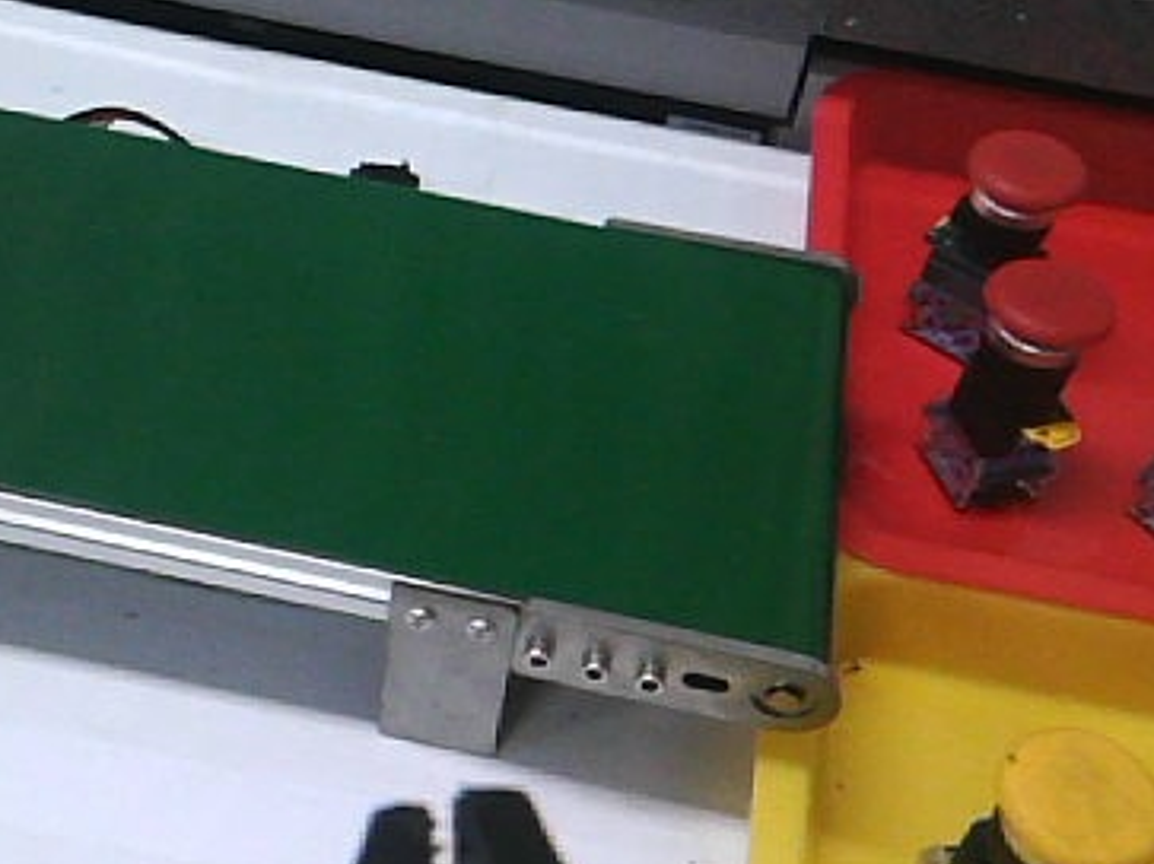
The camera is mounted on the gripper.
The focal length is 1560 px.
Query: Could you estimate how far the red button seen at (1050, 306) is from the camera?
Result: 46.1 centimetres
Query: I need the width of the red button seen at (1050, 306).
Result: 3.7 centimetres
